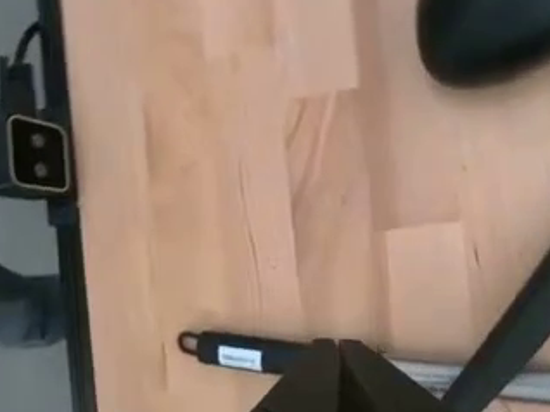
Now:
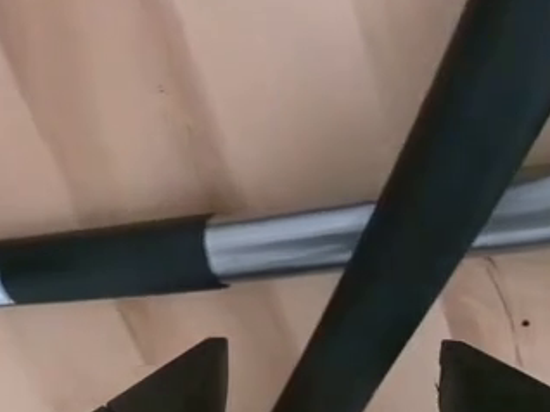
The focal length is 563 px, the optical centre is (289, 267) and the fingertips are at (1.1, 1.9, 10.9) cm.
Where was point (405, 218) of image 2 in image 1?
[478, 373]
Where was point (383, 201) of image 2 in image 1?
[470, 364]
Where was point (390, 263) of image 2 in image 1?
[468, 392]
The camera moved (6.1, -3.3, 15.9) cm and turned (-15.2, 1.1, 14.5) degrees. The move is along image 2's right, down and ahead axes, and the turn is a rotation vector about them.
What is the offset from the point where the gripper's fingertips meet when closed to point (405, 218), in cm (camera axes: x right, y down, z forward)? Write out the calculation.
Same point in image 1: (478, 373)
Lens distortion: small
Without the rotation = (478, 373) rotated by (15.2, -1.1, -14.5) degrees = (467, 175)
Disparity in x = 467 - 405 = 62 px
Pixels from centre = 467 - 289 = 178 px
Depth = (focal length × move right - pixels from centre × move ahead) / disparity = (563 × 6.1 - 178 × 15.9) / 62 = (3434.3 - 2830.2) / 62 = 604.1 / 62 = 9.7 cm
Right of the camera = (x - centre x) × depth / focal length = (405 - 289) × 9.7 / 563 = 2.0 cm
Down from the camera = (y - centre y) × depth / focal length = (218 - 267) × 9.7 / 563 = -0.8 cm
Offset = (right, down, depth) - fingertips = (2.0, -0.8, 9.7) - (1.1, 1.9, 10.9) = (0.9, -2.7, -1.2) cm
Would closing now pinch that exact spot? no
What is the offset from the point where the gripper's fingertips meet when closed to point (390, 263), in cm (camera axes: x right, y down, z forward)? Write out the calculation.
Same point in image 1: (468, 392)
Lens distortion: small
Without the rotation = (468, 392) rotated by (15.2, -1.1, -14.5) degrees = (460, 196)
Disparity in x = 460 - 390 = 70 px
Pixels from centre = 460 - 289 = 171 px
Depth = (focal length × move right - pixels from centre × move ahead) / disparity = (563 × 6.1 - 171 × 15.9) / 70 = (3434.3 - 2718.9) / 70 = 715.4 / 70 = 10.2 cm
Right of the camera = (x - centre x) × depth / focal length = (390 - 289) × 10.2 / 563 = 1.8 cm
Down from the camera = (y - centre y) × depth / focal length = (263 - 267) × 10.2 / 563 = -0.1 cm
Offset = (right, down, depth) - fingertips = (1.8, -0.1, 10.2) - (1.1, 1.9, 10.9) = (0.7, -2.0, -0.7) cm
Would closing now pinch that exact spot? no
